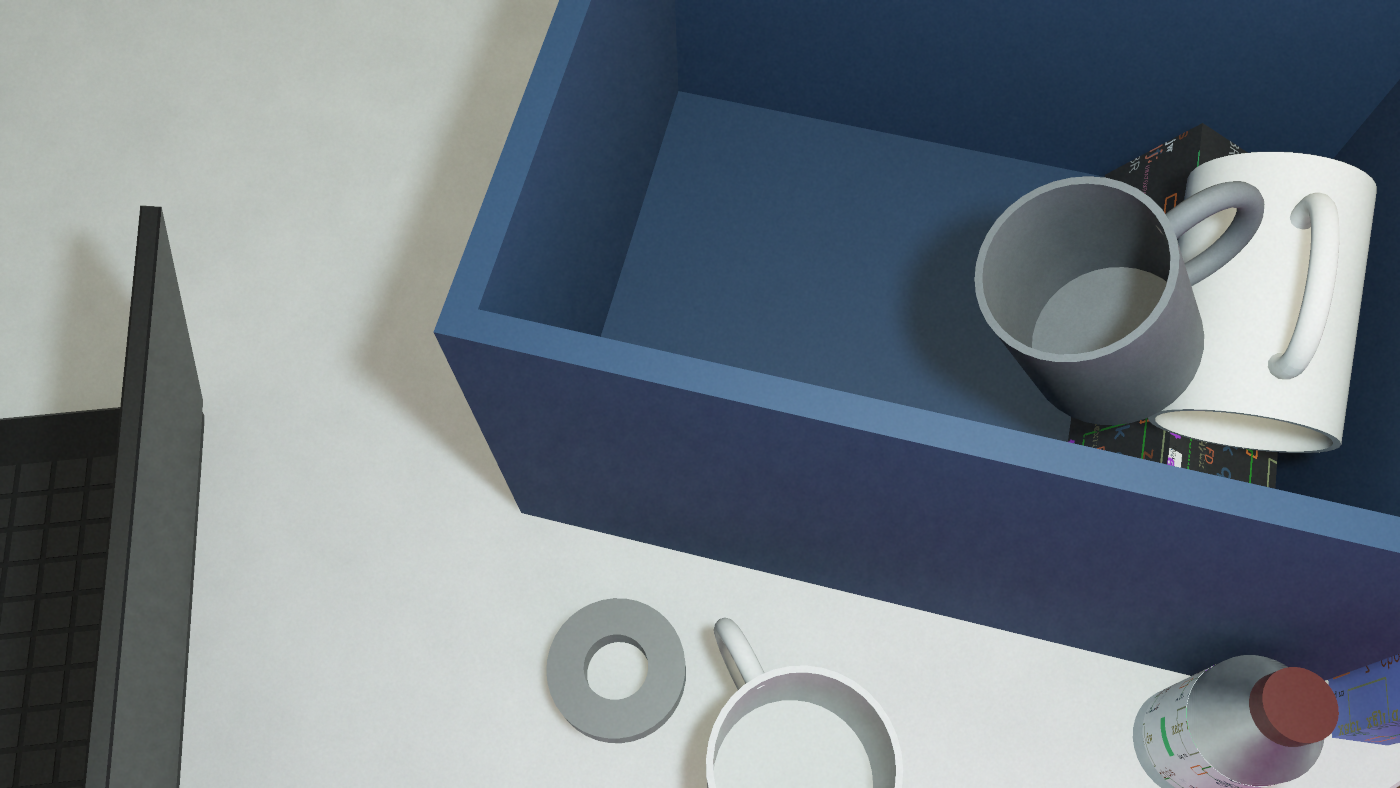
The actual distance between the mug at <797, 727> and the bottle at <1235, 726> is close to 20.1 centimetres.
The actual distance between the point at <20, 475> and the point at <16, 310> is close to 11.2 centimetres.
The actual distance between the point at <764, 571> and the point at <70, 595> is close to 35.8 centimetres.
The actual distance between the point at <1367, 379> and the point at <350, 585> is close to 51.0 centimetres.
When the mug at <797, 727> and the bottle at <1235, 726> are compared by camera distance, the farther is the mug.
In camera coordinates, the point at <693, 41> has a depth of 69.7 centimetres.
